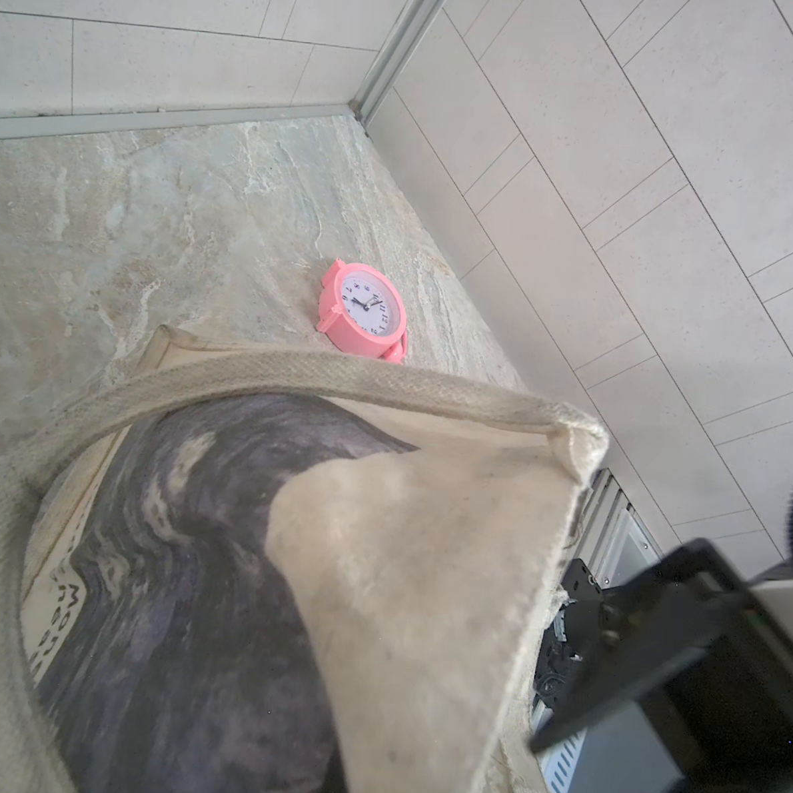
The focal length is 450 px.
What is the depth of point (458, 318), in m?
0.689
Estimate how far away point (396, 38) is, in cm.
64.6
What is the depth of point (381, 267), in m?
0.622
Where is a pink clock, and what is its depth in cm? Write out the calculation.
Pixel: (359, 306)
Opposite edges: (319, 304), (405, 317)
Size in the image = √((405 − 319)² + (317 − 304)²) = 87 px
Actual size ≈ 11.0 cm
Distance = focal length × actual size ÷ size in the image = 450 × 11.0 ÷ 87 = 56.9 cm
